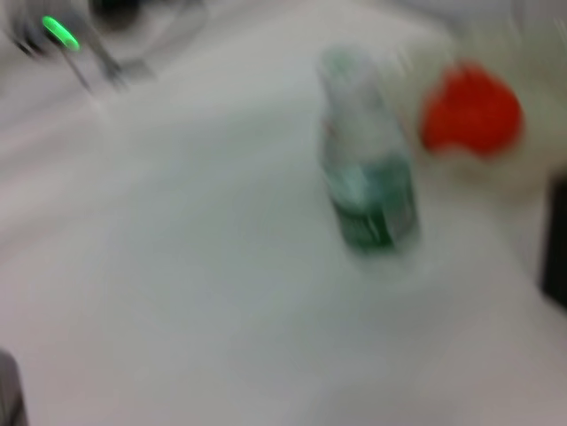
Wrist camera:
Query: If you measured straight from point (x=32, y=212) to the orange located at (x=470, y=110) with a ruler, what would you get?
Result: 48.4 cm
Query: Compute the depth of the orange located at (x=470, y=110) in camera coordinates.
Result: 45.6 cm
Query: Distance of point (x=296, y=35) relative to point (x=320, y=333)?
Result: 51.9 cm
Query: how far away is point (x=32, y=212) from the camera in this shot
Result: 62.0 cm
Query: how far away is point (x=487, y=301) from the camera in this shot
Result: 37.3 cm
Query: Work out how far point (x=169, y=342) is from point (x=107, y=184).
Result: 26.8 cm
